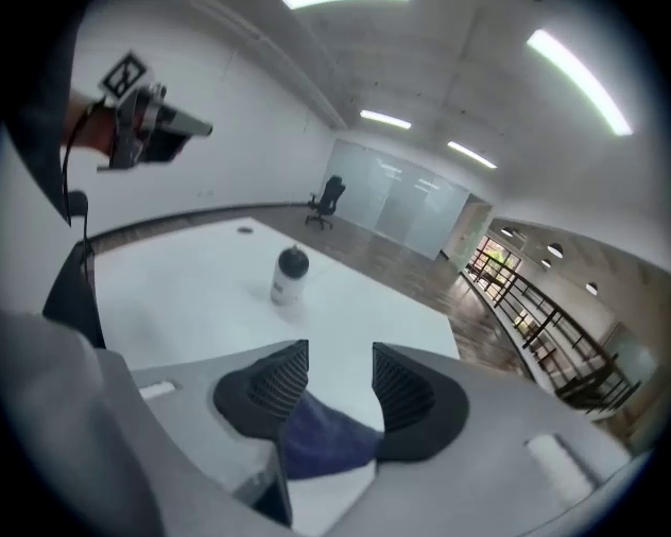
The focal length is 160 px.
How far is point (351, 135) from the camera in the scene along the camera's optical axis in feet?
11.723

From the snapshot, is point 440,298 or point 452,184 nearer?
point 440,298

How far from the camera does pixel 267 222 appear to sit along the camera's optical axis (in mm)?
2605

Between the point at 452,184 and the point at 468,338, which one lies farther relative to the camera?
the point at 452,184

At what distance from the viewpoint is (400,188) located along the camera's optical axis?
146.04 inches

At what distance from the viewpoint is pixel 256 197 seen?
294.5 cm

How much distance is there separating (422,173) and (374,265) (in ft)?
9.806

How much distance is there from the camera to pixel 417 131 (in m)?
2.963

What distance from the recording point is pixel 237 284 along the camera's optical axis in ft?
1.031

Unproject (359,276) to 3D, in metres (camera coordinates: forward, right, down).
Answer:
(0.504, 0.076, 0.025)

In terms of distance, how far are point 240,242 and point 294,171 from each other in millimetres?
3767

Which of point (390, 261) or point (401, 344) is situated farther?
point (390, 261)

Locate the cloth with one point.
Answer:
(324,438)

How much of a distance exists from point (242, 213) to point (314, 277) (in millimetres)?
2882

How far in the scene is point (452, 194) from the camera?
3.291m

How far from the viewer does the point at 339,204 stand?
4417mm

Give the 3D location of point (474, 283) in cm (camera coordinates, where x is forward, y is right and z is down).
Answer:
(330.2, 352.7, 40.5)

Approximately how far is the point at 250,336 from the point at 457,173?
490.0 centimetres
